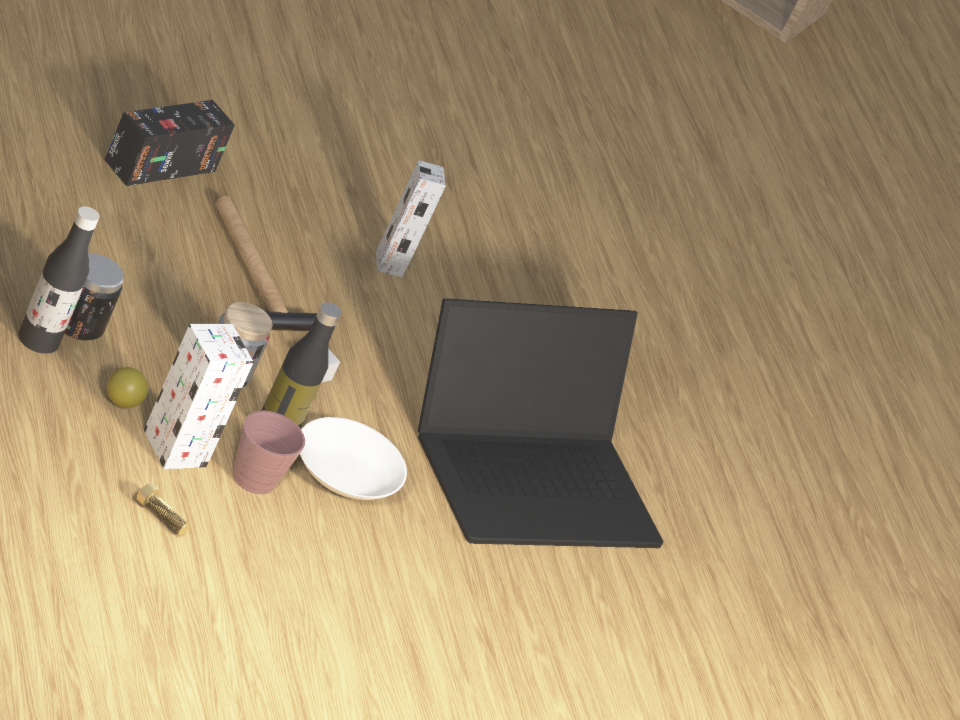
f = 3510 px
camera range to the bowl @ (352,459): 5.0 m
camera range to point (379,220): 5.4 m
camera range to the laptop @ (532,424): 5.1 m
camera range to point (927,257): 6.0 m
